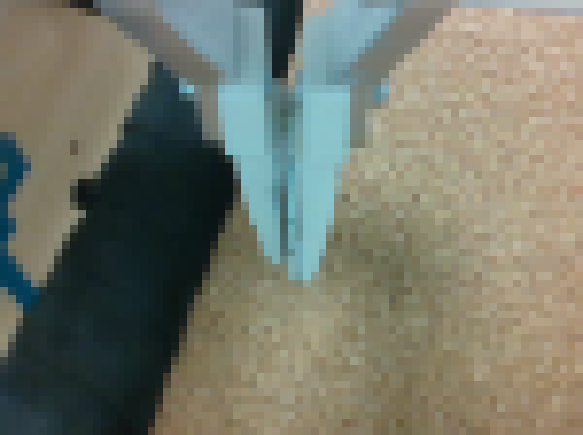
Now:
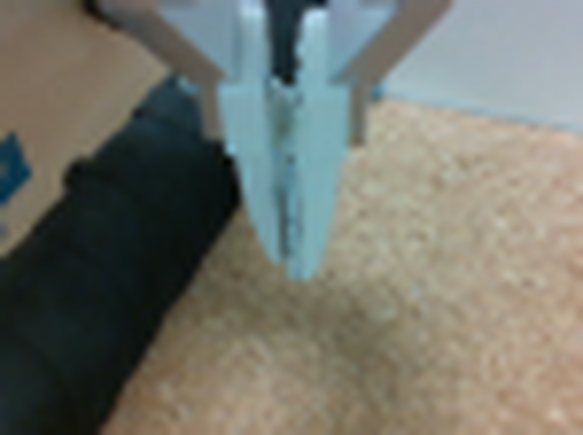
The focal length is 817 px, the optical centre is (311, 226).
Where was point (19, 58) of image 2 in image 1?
out of view
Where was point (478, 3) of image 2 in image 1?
out of view
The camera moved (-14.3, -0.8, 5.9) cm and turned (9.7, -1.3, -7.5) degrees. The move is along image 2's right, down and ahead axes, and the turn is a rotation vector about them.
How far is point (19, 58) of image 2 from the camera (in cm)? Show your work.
Same point in image 1: out of view, so can't triangulate
Depth ≈ 29.5 cm
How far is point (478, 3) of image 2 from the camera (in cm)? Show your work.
Same point in image 1: out of view, so can't triangulate
Depth ≈ 39.9 cm
